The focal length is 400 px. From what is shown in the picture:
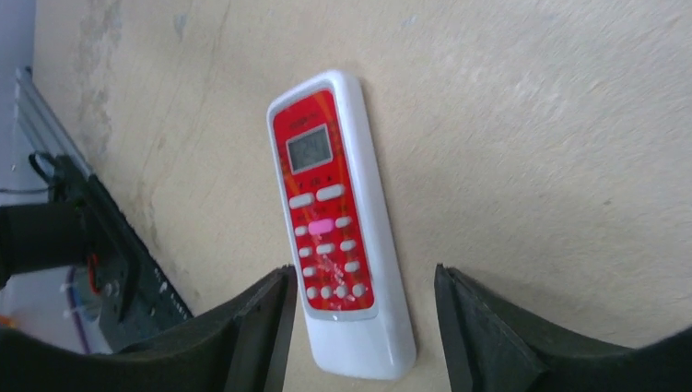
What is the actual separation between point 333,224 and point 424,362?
0.231 feet

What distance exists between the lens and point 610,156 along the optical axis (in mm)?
117

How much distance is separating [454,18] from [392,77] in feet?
0.11

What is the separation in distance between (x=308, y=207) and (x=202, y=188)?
0.12 metres

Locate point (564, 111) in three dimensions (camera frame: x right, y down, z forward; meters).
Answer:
(0.071, -0.027, 0.124)

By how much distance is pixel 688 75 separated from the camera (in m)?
0.10

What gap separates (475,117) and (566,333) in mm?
88

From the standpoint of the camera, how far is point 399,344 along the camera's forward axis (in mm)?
158

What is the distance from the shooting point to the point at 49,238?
363 mm

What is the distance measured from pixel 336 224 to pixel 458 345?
0.251ft

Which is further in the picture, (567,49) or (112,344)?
(112,344)

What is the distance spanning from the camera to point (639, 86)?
11.1 cm

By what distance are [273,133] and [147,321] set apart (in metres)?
0.24

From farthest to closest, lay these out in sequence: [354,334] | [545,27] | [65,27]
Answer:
[65,27] → [354,334] → [545,27]

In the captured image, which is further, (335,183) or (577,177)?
(335,183)

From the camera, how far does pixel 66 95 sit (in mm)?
445

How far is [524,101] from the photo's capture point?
13.2 cm

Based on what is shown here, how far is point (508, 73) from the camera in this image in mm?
136

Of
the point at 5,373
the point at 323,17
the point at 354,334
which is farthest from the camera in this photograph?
the point at 323,17

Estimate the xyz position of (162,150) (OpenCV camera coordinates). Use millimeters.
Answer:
(-138, -34, 309)

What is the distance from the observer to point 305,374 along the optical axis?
22.0 centimetres

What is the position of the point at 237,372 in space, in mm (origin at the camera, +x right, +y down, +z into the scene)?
(-22, 35, 81)

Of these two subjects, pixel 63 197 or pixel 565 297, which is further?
pixel 63 197
